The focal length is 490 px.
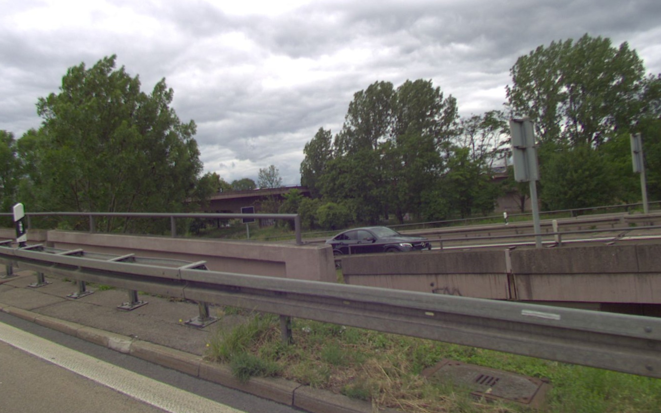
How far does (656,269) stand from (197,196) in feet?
43.3

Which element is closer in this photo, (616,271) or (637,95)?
(616,271)

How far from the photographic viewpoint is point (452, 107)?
80.8m

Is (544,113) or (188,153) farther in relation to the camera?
(544,113)

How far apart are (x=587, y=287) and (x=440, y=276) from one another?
354 centimetres

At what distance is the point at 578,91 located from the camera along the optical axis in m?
61.0

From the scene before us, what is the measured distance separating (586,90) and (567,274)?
5817 cm

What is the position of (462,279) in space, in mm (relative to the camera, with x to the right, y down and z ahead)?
(3427, 1856, 13369)

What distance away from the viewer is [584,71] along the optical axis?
5984 cm

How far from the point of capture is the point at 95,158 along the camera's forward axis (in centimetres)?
1370

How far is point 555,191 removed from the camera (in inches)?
2062

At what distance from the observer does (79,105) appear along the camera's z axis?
14220mm

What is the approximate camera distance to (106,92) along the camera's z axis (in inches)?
598

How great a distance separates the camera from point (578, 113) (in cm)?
6086

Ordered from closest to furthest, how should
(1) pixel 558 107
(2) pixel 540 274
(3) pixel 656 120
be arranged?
(2) pixel 540 274 < (3) pixel 656 120 < (1) pixel 558 107

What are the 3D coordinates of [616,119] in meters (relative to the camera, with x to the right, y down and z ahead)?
(34.37, -10.30, 62.38)

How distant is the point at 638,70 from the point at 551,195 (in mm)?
21835

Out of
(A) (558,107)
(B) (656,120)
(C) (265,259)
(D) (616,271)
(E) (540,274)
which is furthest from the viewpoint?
(A) (558,107)

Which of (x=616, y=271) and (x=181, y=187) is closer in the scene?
(x=616, y=271)

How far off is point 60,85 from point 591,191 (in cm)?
4976

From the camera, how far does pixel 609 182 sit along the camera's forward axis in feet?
171

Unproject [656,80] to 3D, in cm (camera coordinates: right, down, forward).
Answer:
(3673, -1401, 5860)

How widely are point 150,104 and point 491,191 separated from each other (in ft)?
175
